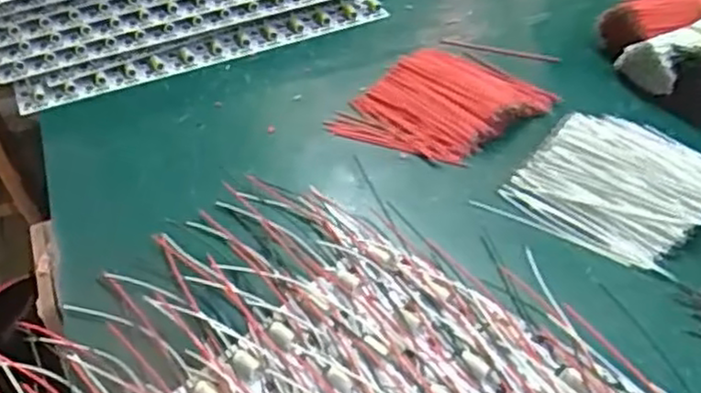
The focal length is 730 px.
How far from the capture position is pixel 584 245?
39.0cm

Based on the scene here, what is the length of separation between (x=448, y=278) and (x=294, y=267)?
75 millimetres

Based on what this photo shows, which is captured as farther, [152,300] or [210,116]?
[210,116]

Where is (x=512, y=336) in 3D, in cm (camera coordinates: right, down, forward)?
(6.9, 6.1, 34.2)

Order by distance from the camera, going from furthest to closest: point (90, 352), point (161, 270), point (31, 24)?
point (31, 24)
point (161, 270)
point (90, 352)

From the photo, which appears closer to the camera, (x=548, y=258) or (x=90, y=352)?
(x=90, y=352)

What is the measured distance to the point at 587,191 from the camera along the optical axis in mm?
406

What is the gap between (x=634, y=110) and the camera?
47.1cm

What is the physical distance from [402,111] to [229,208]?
133 millimetres

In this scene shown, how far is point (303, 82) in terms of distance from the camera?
1.662ft

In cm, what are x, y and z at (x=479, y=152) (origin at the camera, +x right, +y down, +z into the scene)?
(7.4, -2.7, 45.0)

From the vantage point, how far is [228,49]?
1.769 feet

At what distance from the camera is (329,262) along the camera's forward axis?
1.244ft

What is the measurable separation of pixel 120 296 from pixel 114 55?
22.6cm

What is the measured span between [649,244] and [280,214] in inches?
7.18

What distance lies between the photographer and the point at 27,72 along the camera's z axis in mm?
489

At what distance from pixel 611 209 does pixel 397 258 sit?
0.371 ft

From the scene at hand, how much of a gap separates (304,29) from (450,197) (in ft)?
0.690

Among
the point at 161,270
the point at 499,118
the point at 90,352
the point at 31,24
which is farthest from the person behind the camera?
the point at 31,24

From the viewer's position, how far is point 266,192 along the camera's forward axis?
0.415 meters

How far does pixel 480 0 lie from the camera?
2.033 ft

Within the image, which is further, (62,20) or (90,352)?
(62,20)

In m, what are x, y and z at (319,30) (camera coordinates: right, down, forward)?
(-0.024, -0.129, 0.561)
